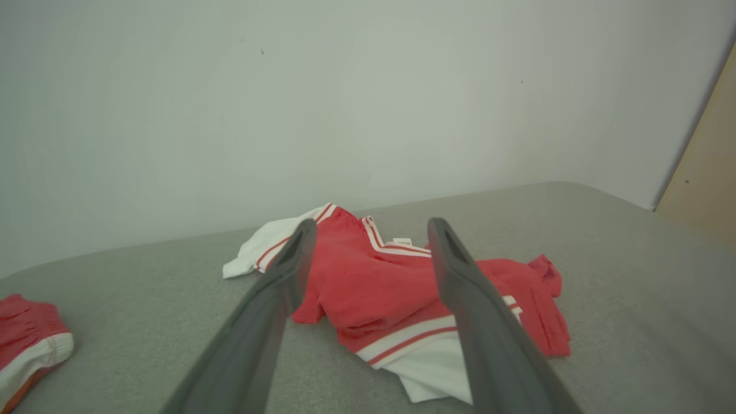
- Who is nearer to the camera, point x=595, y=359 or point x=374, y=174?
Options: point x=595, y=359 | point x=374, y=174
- point x=595, y=359
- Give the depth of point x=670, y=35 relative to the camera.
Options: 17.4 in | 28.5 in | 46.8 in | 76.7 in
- 28.5 in
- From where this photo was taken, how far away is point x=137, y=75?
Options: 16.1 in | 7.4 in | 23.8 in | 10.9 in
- 16.1 in
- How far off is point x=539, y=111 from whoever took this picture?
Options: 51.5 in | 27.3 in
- 27.3 in
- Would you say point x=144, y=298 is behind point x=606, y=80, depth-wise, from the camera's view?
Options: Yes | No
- No
